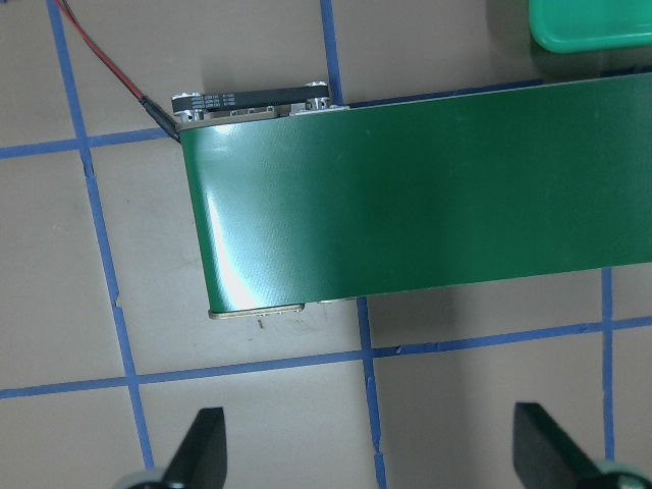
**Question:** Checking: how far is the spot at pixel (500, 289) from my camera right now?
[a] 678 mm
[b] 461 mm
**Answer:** [b] 461 mm

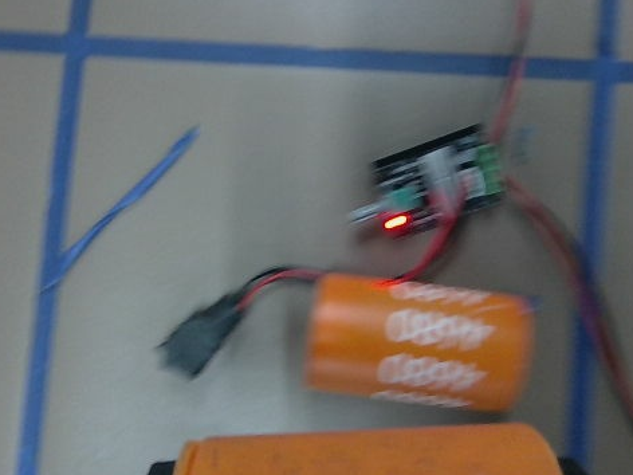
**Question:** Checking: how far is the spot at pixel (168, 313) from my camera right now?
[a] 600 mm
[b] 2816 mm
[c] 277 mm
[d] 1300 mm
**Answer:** [c] 277 mm

